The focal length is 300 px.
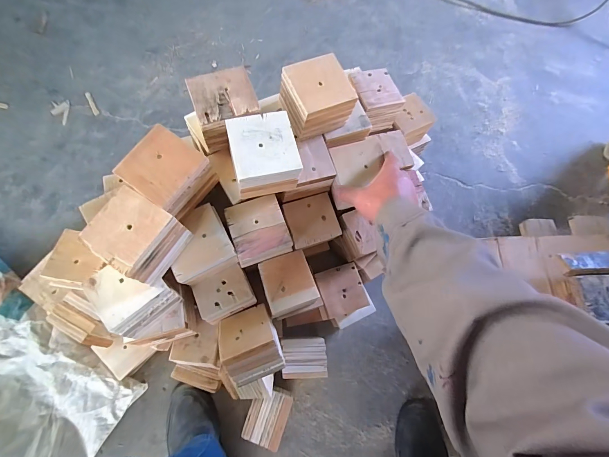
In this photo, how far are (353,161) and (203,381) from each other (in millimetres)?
506

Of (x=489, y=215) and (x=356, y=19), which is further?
(x=356, y=19)

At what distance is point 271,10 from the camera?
1.054 meters

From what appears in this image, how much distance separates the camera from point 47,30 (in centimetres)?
94.9

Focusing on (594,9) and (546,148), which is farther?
(594,9)

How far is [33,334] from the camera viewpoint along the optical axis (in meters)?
0.618

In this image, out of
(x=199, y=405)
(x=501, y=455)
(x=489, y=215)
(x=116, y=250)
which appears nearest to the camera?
(x=501, y=455)

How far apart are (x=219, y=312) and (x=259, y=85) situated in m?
0.742

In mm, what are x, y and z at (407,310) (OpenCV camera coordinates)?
(113, 90, 344)

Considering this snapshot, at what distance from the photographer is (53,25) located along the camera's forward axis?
0.957 metres

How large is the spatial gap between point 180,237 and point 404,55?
3.308 feet

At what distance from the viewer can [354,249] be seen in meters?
0.578

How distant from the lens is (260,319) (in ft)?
1.723

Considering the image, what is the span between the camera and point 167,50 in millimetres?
946

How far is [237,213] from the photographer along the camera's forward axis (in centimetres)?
48.3

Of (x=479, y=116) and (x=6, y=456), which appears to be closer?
(x=6, y=456)

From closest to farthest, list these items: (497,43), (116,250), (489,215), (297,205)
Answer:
(116,250) < (297,205) < (489,215) < (497,43)

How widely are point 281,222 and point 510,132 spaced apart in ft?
2.969

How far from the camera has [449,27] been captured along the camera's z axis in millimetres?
1097

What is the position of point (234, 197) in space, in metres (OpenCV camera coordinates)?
(-0.115, -0.051, 0.484)

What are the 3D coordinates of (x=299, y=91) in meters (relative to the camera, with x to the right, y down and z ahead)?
(-0.010, -0.212, 0.460)

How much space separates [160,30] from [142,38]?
65 millimetres

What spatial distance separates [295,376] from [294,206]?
1.123ft
